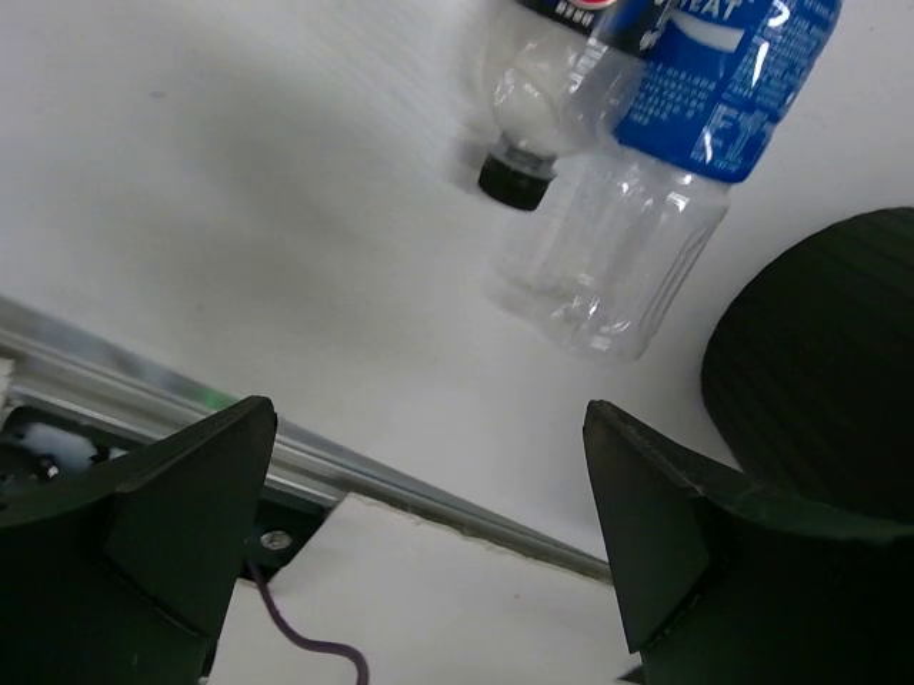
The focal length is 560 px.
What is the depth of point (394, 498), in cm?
40.5
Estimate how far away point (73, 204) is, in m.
0.256
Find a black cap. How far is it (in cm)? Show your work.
Position in the image: (506, 184)
Endpoints: (481, 173), (542, 196)
Size in pixels = √((542 - 481)² + (196 - 173)²) = 65 px
True size ≈ 2.9 cm
Depth = focal length × true size / size in pixels = 560 × 2.9 / 65 = 25.0 cm
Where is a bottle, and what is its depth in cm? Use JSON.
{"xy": [563, 64], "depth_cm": 20.0}
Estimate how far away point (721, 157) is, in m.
0.213
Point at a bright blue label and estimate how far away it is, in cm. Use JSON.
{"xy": [731, 60], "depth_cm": 19.7}
